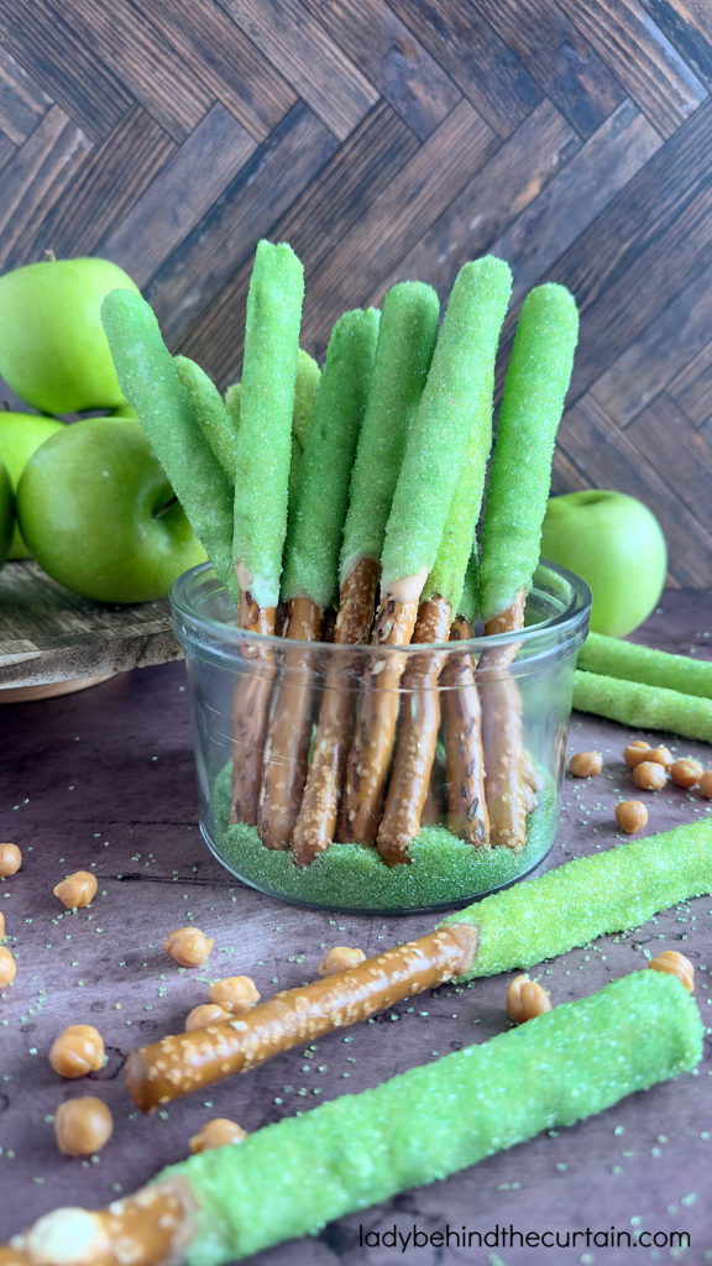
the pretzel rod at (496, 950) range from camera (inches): 15.6
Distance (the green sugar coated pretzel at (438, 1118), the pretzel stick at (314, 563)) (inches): 6.5
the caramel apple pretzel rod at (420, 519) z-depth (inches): 16.2
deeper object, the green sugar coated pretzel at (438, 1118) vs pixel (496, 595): pixel (496, 595)
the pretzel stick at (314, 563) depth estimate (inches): 17.2
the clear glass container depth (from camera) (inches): 16.5
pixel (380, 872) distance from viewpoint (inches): 16.6
